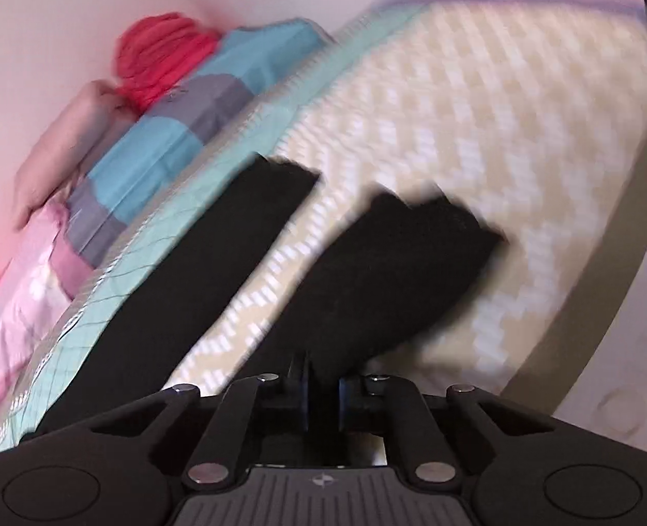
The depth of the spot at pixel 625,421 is 93 millimetres.
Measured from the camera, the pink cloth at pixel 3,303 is 788 millimetres away.
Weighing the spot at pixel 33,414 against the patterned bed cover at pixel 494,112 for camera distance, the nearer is the patterned bed cover at pixel 494,112.
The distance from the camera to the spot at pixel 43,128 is 1048 millimetres.
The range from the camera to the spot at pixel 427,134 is 229 millimetres.
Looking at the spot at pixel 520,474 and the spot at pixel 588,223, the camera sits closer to the spot at pixel 520,474.
